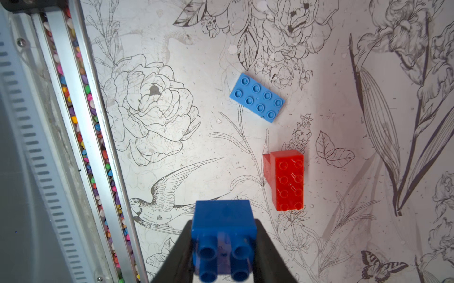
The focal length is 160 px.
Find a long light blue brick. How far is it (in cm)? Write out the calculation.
Position in the image: (257, 97)
Edges: (235, 84), (278, 111)
Apparent size = √((278 − 235)² + (111 − 84)²) = 51 px
Real size ≈ 6.4 cm
Depth = focal length × real size / apparent size = 160 × 6.4 / 51 = 20.1 cm
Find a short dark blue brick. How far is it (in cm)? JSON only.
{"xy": [222, 221], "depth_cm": 8.1}
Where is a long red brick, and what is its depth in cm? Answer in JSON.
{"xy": [288, 181], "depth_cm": 17.9}
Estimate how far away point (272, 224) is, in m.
0.259
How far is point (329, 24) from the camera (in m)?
0.198
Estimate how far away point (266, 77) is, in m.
0.211
